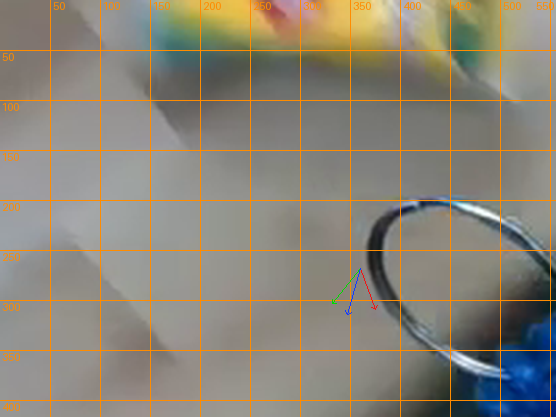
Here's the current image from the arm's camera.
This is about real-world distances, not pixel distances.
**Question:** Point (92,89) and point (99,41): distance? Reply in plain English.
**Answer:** The 3D distance between point (92,89) and point (99,41) comes to 0.5 inches.

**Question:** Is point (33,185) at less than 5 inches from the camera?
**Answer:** Nope

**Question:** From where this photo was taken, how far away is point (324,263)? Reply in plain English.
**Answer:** The distance from the camera to point (324,263) is 9.9 inches.

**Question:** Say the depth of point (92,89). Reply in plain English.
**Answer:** Relative to the camera, point (92,89) sits at a depth of 9.7 inches.

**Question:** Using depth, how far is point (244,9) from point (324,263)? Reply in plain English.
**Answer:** The direct distance between point (244,9) and point (324,263) works out to 2.9 inches.

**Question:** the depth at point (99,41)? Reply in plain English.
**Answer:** Point (99,41) sits 9.7 inches from the camera.

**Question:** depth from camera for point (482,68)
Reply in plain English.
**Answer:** The range from the camera to point (482,68) is 9.0 inches.

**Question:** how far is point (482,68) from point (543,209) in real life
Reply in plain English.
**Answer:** The 3D distance between point (543,209) and point (482,68) comes to 2.0 inches.

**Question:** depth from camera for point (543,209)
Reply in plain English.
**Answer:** The depth of point (543,209) is 9.9 inches.

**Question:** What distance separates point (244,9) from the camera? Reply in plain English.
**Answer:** In this image, the depth of point (244,9) is roughly 8.8 inches.

